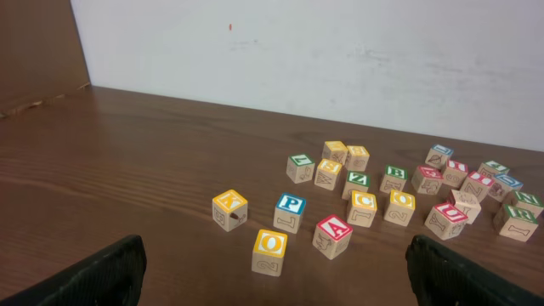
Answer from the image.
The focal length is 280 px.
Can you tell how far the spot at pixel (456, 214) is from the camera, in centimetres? 33.2cm
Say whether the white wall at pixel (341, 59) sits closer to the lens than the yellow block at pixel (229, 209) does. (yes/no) no
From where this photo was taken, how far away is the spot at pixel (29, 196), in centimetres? 33.4cm
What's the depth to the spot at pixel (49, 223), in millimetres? 301mm
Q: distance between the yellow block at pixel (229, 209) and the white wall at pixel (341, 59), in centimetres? 40.0cm
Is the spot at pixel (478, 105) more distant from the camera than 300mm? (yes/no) yes
